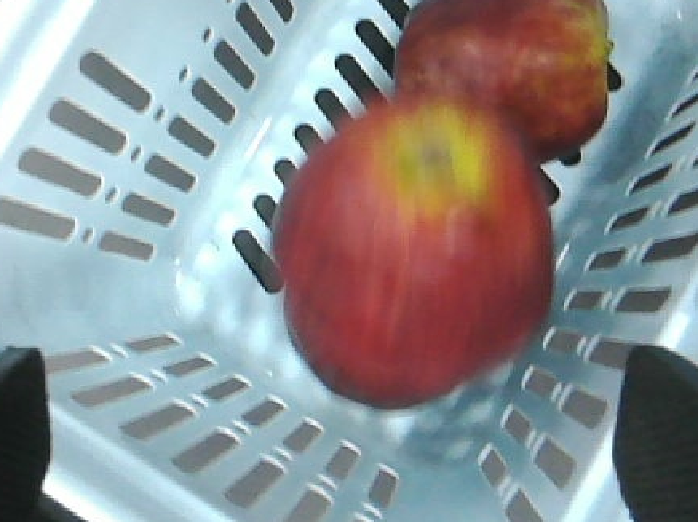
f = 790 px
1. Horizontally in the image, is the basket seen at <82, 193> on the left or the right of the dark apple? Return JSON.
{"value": "left"}
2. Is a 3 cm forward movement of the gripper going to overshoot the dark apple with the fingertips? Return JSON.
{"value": false}
